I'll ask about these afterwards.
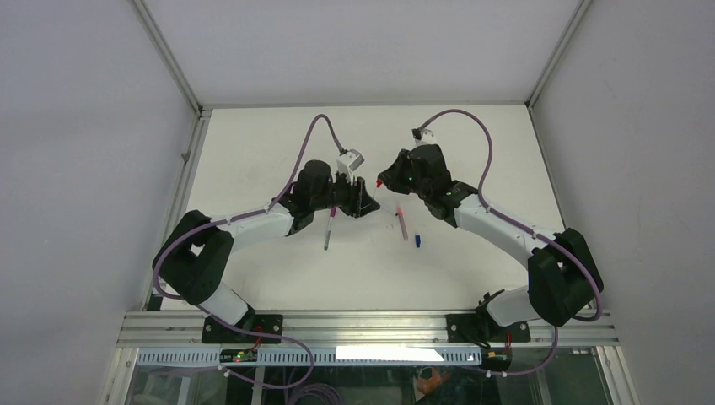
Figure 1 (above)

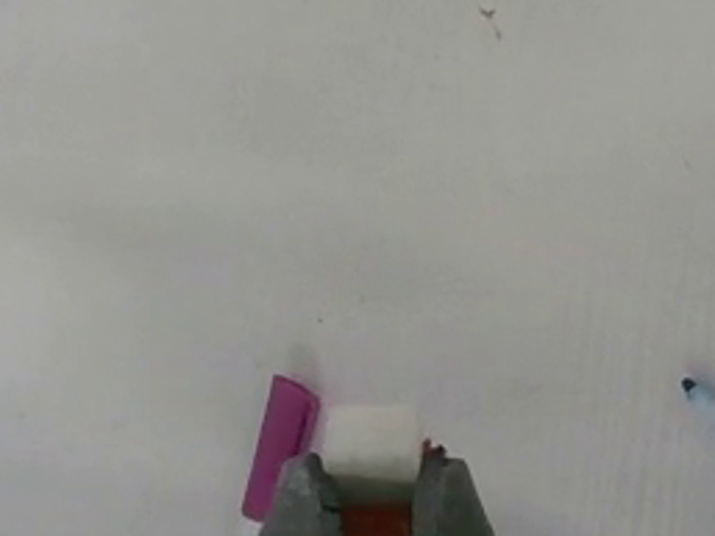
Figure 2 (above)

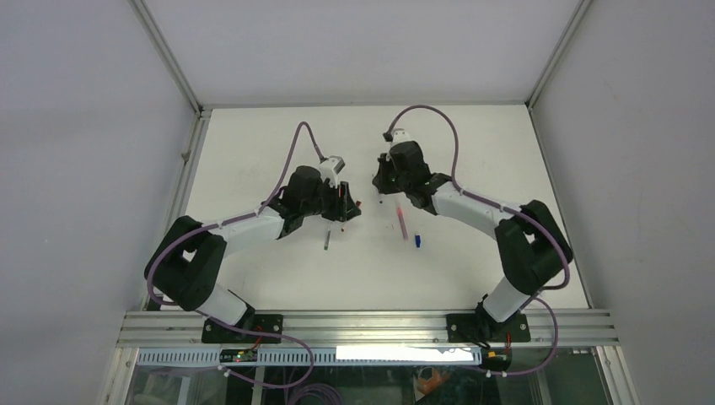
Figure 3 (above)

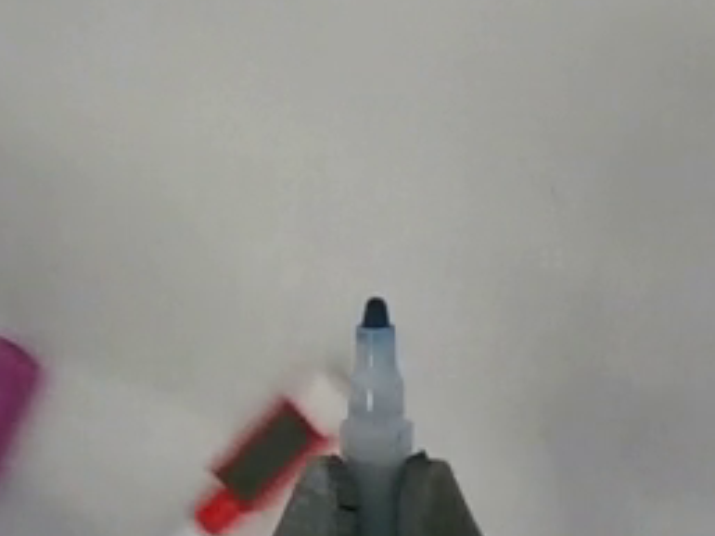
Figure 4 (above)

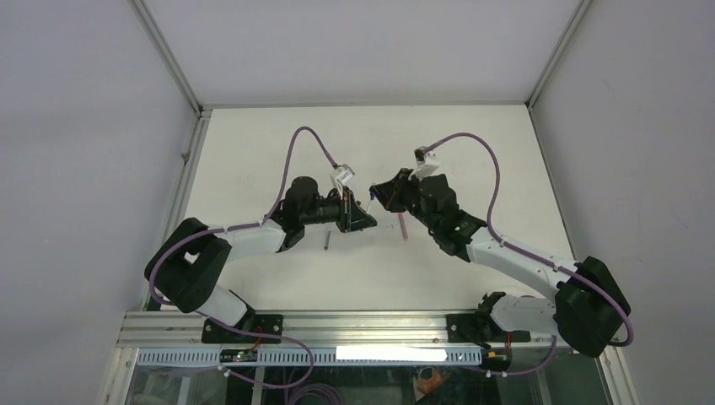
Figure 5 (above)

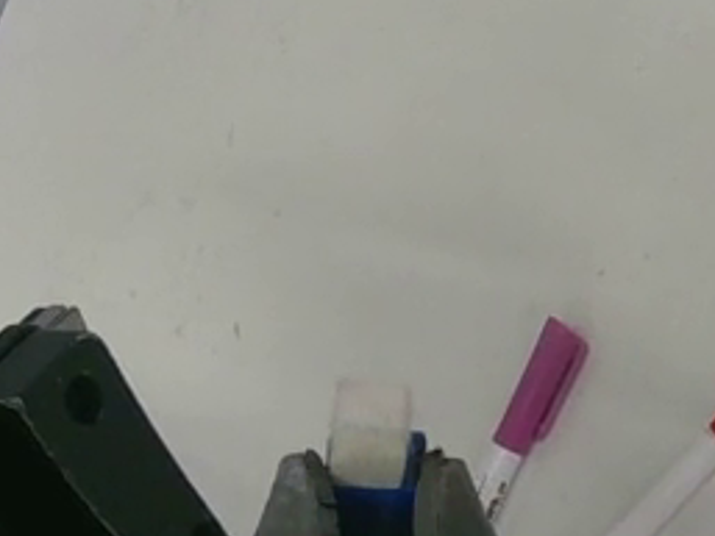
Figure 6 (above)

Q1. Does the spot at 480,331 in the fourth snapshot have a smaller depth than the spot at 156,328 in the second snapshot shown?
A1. yes

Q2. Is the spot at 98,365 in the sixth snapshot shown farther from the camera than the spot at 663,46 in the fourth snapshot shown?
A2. no

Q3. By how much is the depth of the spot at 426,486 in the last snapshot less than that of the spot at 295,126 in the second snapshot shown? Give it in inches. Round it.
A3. 9 in

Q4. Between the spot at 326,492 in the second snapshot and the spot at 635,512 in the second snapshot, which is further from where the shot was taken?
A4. the spot at 635,512 in the second snapshot

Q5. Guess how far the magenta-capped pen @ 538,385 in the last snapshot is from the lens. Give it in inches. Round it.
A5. 14 in

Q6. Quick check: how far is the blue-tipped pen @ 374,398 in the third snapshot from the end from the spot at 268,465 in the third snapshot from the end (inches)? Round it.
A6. 4 in

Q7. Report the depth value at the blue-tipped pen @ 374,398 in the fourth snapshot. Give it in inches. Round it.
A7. 6 in

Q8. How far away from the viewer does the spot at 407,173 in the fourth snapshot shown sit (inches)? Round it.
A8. 10 in

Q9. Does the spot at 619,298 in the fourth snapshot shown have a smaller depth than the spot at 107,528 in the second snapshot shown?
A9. yes

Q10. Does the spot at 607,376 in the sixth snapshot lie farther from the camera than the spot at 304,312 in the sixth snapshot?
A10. no

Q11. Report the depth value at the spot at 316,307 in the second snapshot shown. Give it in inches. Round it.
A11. 14 in

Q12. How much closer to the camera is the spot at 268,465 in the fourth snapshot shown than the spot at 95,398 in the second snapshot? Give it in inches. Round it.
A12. 6 in

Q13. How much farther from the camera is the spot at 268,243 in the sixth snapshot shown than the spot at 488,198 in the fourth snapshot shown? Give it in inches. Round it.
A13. 9 in

